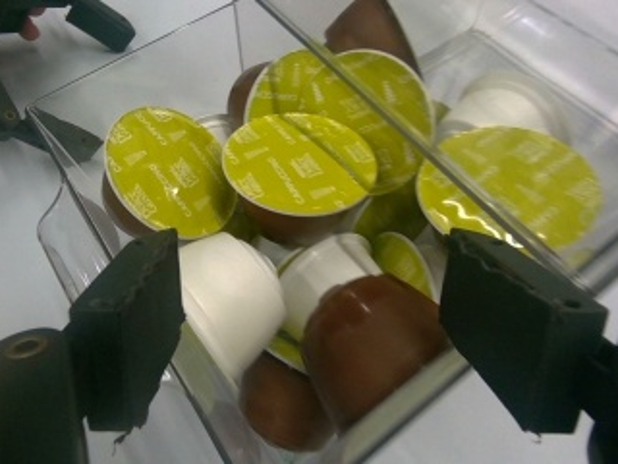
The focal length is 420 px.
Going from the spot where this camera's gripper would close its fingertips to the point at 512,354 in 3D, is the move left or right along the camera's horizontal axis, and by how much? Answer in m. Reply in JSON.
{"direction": "right", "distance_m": 0.035}

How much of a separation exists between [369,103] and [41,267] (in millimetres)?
186

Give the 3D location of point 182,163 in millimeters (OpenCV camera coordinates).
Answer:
(-46, -25, 150)

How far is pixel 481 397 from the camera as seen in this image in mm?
192

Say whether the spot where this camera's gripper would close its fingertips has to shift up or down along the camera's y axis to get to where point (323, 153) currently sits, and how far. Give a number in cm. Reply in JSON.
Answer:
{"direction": "up", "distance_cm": 3.3}

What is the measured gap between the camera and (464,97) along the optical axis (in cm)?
18.1

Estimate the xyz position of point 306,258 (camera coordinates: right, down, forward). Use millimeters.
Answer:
(-1, 10, 156)

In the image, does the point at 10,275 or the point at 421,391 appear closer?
the point at 421,391

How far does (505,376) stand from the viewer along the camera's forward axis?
7.6 centimetres

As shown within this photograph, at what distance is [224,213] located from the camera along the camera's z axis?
15.6cm

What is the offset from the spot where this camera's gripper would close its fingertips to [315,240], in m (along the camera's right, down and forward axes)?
(0.002, -0.003, 0.040)

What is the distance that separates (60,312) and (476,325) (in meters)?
0.197

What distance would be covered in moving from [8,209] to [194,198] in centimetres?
15.2

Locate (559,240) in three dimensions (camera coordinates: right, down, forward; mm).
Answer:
(72, 3, 127)

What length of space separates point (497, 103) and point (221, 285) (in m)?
0.127

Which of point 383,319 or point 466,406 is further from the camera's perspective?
point 466,406

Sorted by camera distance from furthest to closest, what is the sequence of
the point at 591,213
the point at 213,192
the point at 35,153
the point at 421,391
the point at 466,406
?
the point at 35,153
the point at 466,406
the point at 213,192
the point at 591,213
the point at 421,391

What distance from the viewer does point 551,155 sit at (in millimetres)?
144

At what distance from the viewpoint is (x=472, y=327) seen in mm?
83

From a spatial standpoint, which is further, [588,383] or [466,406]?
[466,406]

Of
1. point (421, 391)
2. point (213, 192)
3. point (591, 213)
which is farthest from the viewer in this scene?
point (213, 192)

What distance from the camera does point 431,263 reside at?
6.03 inches

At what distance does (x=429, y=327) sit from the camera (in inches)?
4.28

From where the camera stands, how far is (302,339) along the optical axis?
12.1 centimetres

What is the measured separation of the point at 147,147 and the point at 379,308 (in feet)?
0.310

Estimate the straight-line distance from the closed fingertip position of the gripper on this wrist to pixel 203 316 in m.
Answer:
0.033

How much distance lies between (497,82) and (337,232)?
91mm
